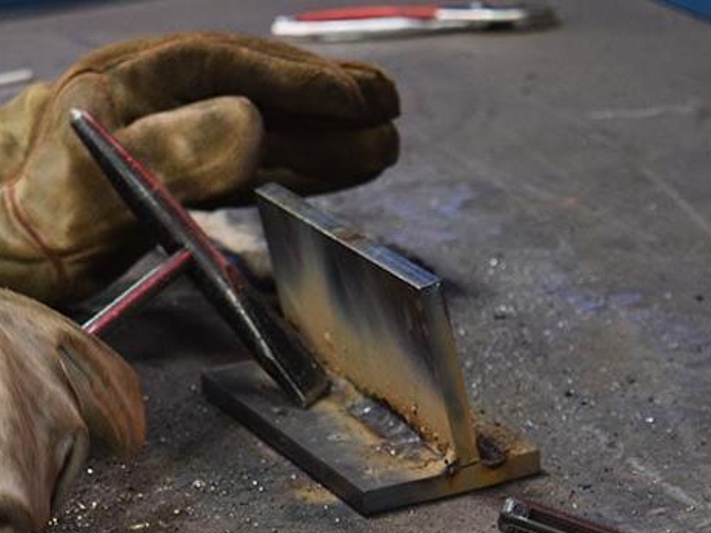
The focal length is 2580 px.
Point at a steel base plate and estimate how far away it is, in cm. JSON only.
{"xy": [362, 442], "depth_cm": 105.2}
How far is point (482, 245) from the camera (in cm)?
124.9
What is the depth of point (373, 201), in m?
1.33
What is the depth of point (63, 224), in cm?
115.8
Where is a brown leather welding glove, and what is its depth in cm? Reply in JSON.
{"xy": [51, 177], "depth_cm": 116.4}
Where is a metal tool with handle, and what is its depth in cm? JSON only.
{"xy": [206, 267], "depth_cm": 111.4}
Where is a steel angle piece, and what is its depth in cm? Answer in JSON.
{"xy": [370, 370], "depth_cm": 107.6}
